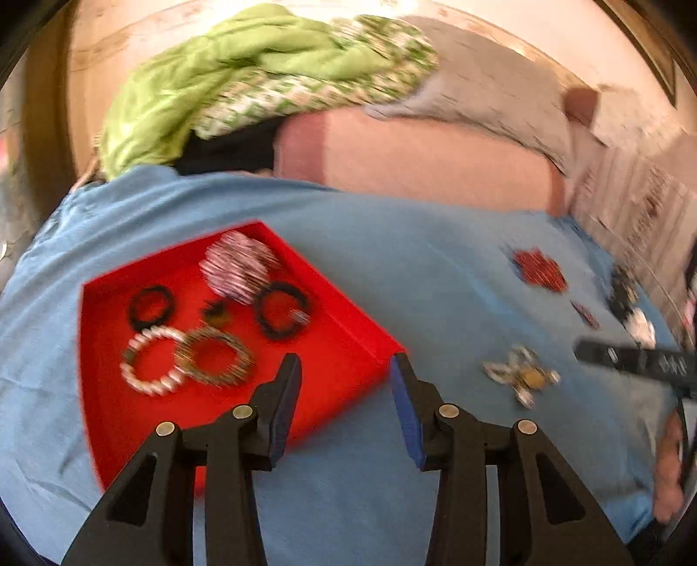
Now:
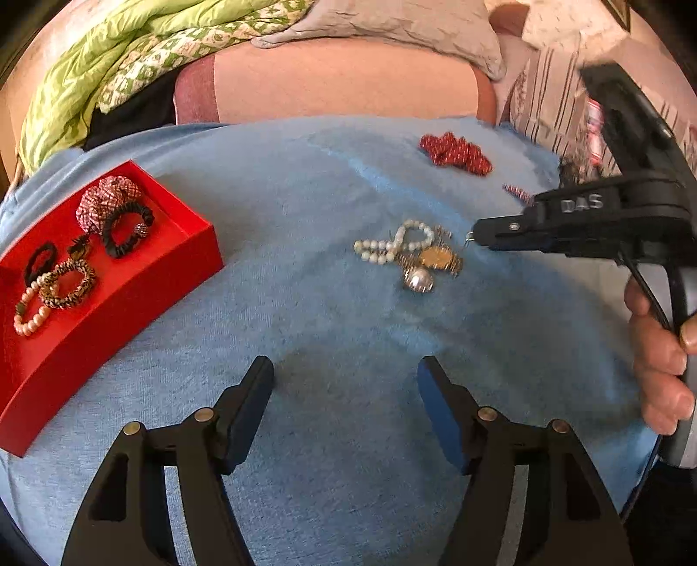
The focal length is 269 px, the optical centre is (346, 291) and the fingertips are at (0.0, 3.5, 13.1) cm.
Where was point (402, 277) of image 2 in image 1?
[515, 395]
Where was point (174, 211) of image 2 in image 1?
[332, 304]
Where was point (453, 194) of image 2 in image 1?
[541, 315]
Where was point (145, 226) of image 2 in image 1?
[307, 316]
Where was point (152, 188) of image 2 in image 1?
[296, 265]
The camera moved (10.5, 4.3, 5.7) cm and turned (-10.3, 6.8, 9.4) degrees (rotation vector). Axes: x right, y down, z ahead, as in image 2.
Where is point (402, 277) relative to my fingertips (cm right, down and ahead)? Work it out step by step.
Same point in image 1: (515, 395)
Lens distortion: too large to triangulate
Depth: about 17.3 cm
Right of the camera = (x - centre x) * depth / focal length = (402 - 346) * 17.3 / 269 = 3.6 cm
Down from the camera = (y - centre y) * depth / focal length = (277 - 291) * 17.3 / 269 = -0.9 cm
From the fingertips = (right, down, depth) - fingertips = (3.6, -0.9, 17.3) - (0.0, 3.5, 13.1) = (3.6, -4.4, 4.2) cm
Would closing now pinch that exact spot? no
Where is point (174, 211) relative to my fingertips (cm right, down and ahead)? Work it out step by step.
Same point in image 1: (332, 304)
Lens distortion: too large to triangulate
Depth: about 17.7 cm
Right of the camera: about -13.9 cm
Down from the camera: about -6.5 cm
From the fingertips = (right, down, depth) - fingertips = (-13.9, -6.5, 17.7) - (0.0, 3.5, 13.1) = (-13.9, -10.0, 4.6) cm
Would closing now pinch that exact spot? no
